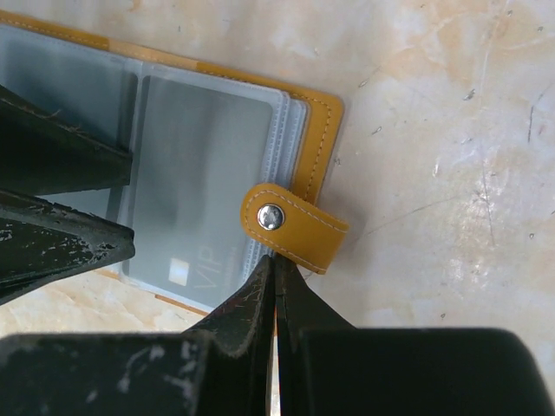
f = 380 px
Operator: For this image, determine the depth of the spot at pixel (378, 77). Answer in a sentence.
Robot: Its depth is about 13.3 centimetres.
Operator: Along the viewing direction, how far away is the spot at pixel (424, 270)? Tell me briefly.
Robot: Close to 14.1 centimetres.
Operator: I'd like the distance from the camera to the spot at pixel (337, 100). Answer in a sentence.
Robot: I'd estimate 13.8 centimetres.
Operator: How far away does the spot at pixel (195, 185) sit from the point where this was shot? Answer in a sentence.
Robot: I'd say 15.6 centimetres.
